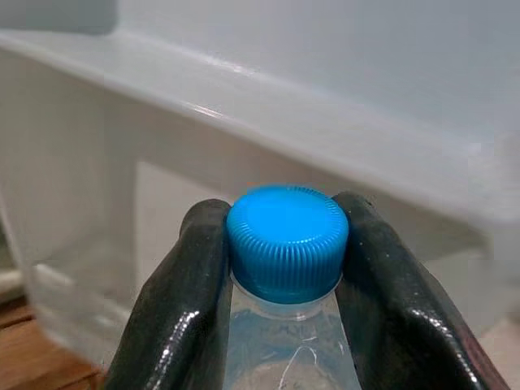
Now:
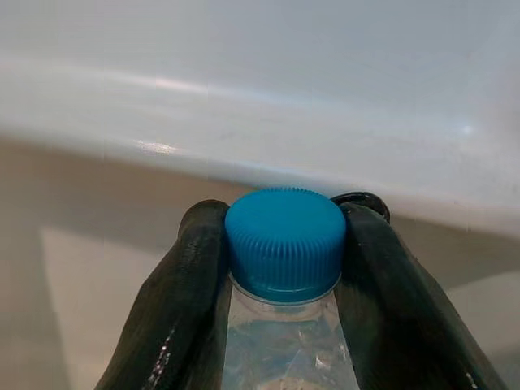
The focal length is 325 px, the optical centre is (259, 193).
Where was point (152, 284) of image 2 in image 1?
on the gripper
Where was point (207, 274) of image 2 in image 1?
on the gripper
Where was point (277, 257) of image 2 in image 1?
moved
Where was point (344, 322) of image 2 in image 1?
on the gripper
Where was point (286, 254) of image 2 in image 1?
moved
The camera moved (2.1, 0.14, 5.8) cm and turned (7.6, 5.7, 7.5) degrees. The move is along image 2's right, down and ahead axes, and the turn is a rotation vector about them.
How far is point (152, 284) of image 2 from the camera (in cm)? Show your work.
Same point in image 1: it moves with the camera, so can't triangulate
Estimated depth ≈ 6.3 cm
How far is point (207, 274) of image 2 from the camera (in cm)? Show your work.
Same point in image 1: it moves with the camera, so can't triangulate
Estimated depth ≈ 6.4 cm
